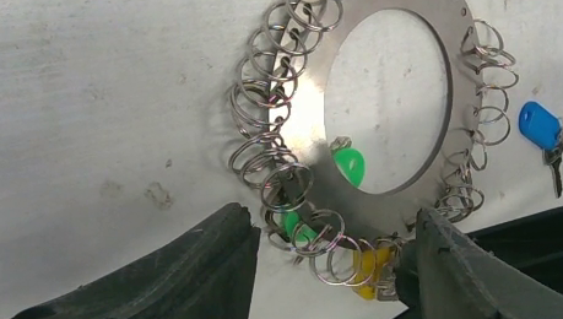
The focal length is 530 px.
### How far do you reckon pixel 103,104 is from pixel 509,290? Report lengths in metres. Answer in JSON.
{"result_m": 0.137}

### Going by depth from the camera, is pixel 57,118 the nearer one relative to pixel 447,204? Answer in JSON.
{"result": true}

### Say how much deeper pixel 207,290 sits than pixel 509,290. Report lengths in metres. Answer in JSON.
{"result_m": 0.023}

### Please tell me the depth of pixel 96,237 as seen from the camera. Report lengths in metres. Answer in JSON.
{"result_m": 0.183}

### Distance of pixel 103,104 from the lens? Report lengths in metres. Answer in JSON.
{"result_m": 0.176}

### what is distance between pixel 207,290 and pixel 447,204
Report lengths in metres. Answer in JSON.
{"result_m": 0.204}

